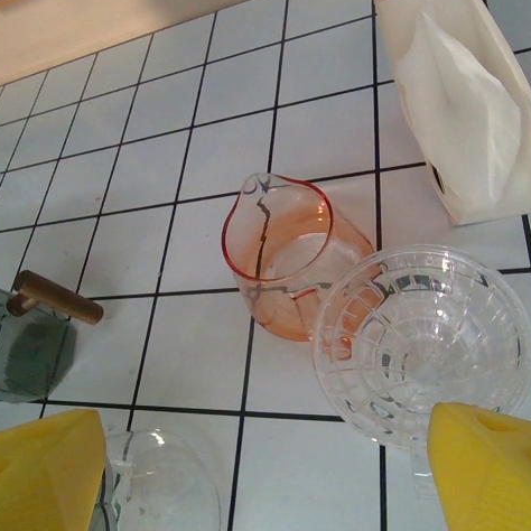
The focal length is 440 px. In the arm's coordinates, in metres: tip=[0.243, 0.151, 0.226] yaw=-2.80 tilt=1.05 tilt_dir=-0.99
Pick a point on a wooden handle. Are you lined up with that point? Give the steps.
Wooden handle: at (34, 289)
Where the gripper would land if it went straight down: (403, 491)
Gap right in the image: about -0.243 m
Gap up in the image: about 0.145 m
Image right, in the arm's axes = (cos(yaw), sin(yaw)) = (cos(-2.80), sin(-2.80)) = (-0.942, -0.335)
Image up, in the arm's axes = (-sin(yaw), cos(yaw)) = (0.335, -0.942)
Move = gap right * image right + gap up * image up = -0.243 * (-0.942, -0.335) + 0.145 * (0.335, -0.942) = (0.277, -0.055) m
Target = tip + move = (0.243, 0.151) + (0.277, -0.055) = (0.520, 0.096) m
Length of the move = sqrt(0.277^2 + (-0.055)^2) = 0.282 m
Lined up (within 0.02 m)? 0.282 >= 0.02, so no
